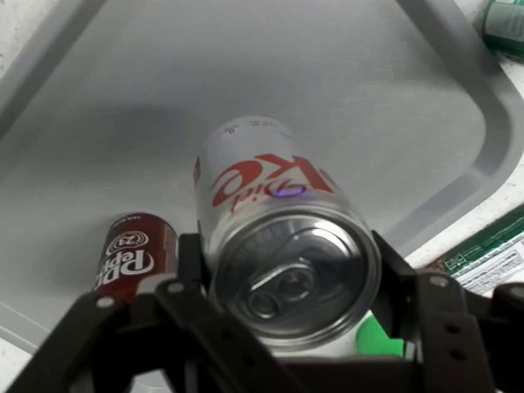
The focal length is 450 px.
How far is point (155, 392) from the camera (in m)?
0.445
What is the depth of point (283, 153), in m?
0.171
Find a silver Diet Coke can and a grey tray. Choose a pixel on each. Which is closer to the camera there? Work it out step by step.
Silver Diet Coke can: at (289, 246), depth ≈ 14.0 cm
Grey tray: at (366, 67), depth ≈ 29.7 cm
Compare the depths: 14.0 < 29.7
Closer: silver Diet Coke can
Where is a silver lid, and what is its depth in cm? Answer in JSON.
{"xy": [297, 275], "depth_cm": 14.4}
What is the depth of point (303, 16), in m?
0.282
